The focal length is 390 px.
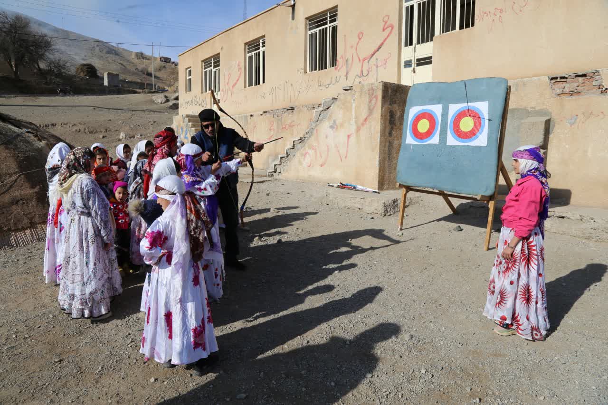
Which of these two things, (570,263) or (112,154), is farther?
(112,154)

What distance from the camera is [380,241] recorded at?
5.36 metres

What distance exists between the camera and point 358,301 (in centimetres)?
372

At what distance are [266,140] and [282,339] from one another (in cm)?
958

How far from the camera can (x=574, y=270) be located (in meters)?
4.27

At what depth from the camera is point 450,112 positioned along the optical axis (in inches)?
206

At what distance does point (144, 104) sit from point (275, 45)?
18032mm

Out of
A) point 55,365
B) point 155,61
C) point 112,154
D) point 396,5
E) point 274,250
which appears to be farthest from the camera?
point 155,61

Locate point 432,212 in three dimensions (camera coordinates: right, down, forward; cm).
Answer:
(217, 18, 658)

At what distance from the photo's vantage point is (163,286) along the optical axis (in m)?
2.55

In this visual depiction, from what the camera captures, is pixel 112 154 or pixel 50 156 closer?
pixel 50 156

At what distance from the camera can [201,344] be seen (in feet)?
8.49

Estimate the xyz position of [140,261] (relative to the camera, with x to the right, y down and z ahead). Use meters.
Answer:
(-1.87, 0.68, 4.49)

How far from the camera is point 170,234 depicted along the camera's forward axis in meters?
2.52

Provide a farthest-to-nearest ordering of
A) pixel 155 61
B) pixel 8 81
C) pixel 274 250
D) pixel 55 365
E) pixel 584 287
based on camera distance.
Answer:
pixel 155 61
pixel 8 81
pixel 274 250
pixel 584 287
pixel 55 365

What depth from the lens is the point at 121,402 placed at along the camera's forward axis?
8.01 feet

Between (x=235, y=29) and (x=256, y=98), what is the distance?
310 cm

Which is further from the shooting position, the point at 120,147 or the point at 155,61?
the point at 155,61

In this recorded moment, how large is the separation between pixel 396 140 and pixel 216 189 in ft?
15.0

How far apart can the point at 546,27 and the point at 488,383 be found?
647cm

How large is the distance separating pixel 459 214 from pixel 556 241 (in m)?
1.48

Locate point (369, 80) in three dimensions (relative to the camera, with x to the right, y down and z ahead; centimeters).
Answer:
(164, -308, 982)

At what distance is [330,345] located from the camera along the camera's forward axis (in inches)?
118
